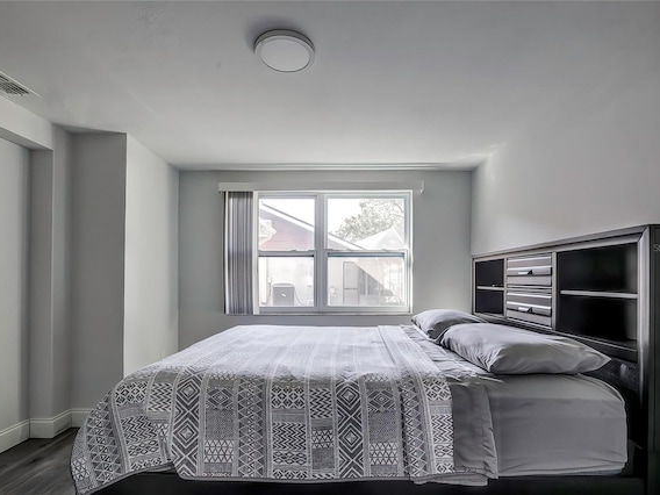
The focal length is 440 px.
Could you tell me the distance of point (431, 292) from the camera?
4.82 meters

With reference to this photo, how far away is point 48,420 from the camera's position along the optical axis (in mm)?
3352

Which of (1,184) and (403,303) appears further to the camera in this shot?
(403,303)

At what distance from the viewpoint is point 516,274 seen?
120 inches

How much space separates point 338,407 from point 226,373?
528 mm

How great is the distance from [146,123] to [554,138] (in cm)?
302

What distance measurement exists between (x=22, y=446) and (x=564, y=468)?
3.49 meters

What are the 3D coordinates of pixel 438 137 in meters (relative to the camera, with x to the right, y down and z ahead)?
(0.91, -0.93, 3.71)

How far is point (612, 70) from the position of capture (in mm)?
2406

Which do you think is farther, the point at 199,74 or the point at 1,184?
the point at 1,184

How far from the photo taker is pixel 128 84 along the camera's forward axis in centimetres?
264

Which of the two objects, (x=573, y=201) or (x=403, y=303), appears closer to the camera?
(x=573, y=201)

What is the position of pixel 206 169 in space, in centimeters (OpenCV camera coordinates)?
(-138, -87, 485)

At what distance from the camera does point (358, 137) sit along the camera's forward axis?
372 cm

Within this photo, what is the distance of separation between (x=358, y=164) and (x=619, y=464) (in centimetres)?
346

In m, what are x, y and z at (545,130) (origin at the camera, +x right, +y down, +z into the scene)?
(1.57, -0.85, 3.22)

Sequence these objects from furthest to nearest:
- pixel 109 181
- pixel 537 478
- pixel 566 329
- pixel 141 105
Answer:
pixel 109 181 → pixel 141 105 → pixel 566 329 → pixel 537 478

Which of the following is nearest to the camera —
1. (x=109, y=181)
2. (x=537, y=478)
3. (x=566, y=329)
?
(x=537, y=478)

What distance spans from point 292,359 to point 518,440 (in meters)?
1.08

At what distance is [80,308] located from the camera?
3.67 metres

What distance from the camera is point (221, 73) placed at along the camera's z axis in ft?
8.17

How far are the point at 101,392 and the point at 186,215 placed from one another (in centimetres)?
204

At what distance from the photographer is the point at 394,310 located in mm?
4899
